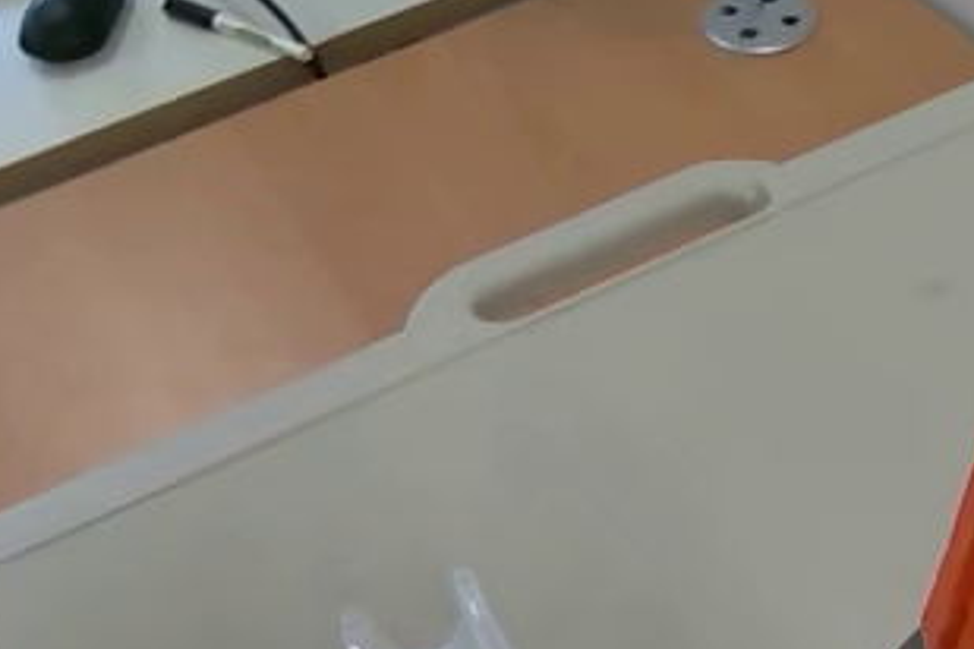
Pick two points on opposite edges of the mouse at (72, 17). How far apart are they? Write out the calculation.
Physical span ~ 6.5 cm
Edge pixels: (23, 17), (121, 17)
Apparent span = 121 - 23 = 98 px
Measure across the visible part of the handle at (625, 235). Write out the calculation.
Physical span ~ 13.2 cm
Edge pixels: (408, 329), (773, 173)
Apparent span = sqrt((773 - 408)**2 + (329 - 173)**2) = 397 px
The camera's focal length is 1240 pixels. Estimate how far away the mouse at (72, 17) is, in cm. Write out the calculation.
Depth = focal length * physical span / apparent span = 1240 * 6.5 / 98 = 82.2 cm
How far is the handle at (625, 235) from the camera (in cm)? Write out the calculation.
Depth = focal length * physical span / apparent span = 1240 * 13.2 / 397 = 41.2 cm
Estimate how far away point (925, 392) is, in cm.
35.0
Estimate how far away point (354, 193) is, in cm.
75.9
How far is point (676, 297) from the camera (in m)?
0.377
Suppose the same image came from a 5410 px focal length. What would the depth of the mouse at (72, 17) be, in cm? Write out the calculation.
Depth = focal length * physical span / apparent span = 5410 * 6.5 / 98 = 358.8 cm
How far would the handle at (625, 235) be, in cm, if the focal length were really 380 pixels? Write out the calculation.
Depth = focal length * physical span / apparent span = 380 * 13.2 / 397 = 12.6 cm
